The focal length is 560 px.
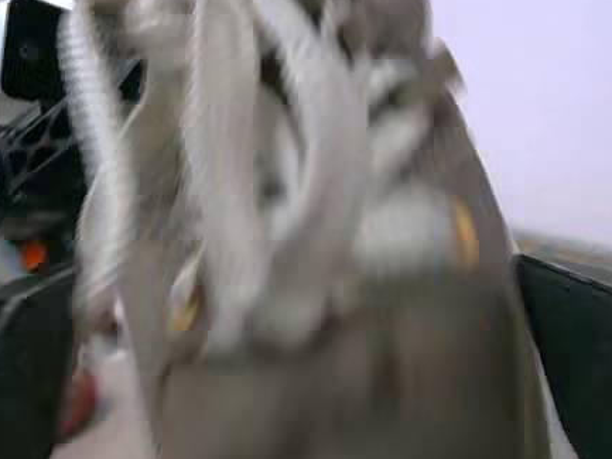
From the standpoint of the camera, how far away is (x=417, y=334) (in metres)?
0.092

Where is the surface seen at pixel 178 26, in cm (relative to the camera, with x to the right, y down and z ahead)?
(-2.0, -3.3, 8.7)

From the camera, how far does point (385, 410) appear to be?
92mm

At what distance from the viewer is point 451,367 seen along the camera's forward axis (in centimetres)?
9.4

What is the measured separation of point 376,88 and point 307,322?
40 mm

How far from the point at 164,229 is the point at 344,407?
0.041 metres

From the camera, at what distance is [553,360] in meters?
0.091

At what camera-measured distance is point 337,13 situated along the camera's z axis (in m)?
0.093

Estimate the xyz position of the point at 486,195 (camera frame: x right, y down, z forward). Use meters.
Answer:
(0.032, -0.006, 0.101)

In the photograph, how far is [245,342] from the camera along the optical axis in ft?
0.296

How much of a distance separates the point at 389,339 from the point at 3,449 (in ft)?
0.189

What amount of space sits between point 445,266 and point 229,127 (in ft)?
0.137

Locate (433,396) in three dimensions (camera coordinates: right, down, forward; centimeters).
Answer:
(2.1, 2.7, 9.3)

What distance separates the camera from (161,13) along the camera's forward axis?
8.9 centimetres

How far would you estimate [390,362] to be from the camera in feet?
0.300

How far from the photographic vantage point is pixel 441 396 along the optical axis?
0.307 ft

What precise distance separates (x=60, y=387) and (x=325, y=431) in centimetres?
4.3

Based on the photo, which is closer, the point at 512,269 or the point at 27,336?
the point at 27,336
